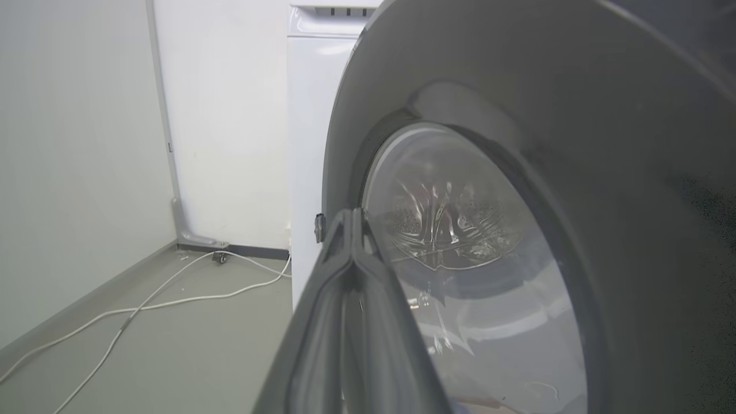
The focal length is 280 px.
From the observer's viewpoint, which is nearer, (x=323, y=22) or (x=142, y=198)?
(x=323, y=22)

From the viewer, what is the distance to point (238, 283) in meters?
1.069

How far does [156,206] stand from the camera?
3.523 ft

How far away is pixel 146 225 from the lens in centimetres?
103.5

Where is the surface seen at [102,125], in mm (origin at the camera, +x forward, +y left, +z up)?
(824, 788, 218)

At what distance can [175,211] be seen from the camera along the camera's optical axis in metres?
1.172

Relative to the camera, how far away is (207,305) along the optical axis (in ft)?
3.077

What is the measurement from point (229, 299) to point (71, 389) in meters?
0.430

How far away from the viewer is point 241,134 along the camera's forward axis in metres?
1.066

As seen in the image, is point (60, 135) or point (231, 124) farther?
point (231, 124)

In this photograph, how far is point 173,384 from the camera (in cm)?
66.6

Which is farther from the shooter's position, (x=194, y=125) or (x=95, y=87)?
(x=194, y=125)

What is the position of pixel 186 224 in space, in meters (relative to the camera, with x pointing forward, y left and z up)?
(1.223, 0.773, -0.115)

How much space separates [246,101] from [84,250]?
68.3 cm

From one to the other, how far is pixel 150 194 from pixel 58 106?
0.411 meters

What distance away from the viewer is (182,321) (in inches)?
34.05

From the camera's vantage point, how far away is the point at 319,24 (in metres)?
0.389

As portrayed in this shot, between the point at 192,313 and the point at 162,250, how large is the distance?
0.378 m

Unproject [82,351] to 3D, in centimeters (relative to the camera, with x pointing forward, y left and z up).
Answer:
(72.9, 76.9, -42.0)

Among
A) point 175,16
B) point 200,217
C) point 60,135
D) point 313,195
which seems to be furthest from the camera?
point 200,217

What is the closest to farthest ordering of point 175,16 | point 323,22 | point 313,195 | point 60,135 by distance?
point 323,22, point 313,195, point 60,135, point 175,16

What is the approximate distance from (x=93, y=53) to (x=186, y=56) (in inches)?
10.89

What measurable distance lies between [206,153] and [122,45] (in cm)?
41.9
